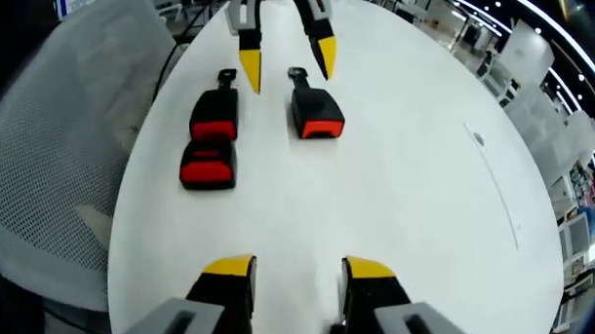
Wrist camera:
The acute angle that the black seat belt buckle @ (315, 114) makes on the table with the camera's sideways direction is 79 deg.
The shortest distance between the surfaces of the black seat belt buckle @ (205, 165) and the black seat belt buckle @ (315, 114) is 2.7 inches.
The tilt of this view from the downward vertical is 35 deg.
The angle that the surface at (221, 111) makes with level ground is 6 deg.
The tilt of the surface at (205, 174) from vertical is 40 deg.
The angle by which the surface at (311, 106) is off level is 5 deg.
